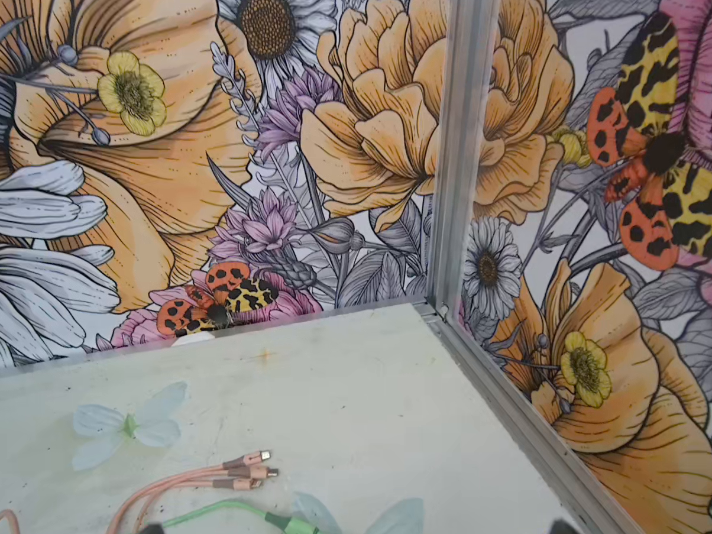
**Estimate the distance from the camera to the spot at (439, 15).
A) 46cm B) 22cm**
A

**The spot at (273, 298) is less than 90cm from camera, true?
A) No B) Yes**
B

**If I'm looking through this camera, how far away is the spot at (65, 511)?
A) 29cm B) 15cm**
A

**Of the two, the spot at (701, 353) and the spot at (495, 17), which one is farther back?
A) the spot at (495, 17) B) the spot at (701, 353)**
A

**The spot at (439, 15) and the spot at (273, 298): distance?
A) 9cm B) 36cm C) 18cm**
B

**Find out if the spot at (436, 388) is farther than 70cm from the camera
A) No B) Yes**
A

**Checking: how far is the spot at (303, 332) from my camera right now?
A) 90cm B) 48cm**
B

